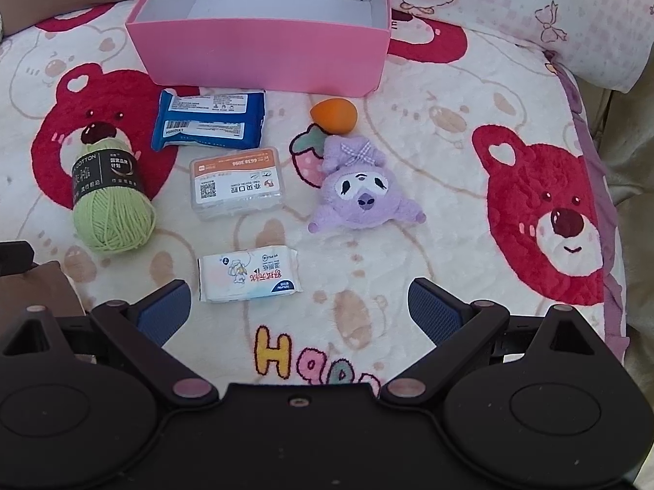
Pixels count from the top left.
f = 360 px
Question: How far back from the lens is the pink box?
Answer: 34.3 cm

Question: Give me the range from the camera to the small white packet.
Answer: 31.0 cm

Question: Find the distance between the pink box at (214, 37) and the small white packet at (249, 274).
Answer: 24.0 cm

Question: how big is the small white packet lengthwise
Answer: 8.6 cm

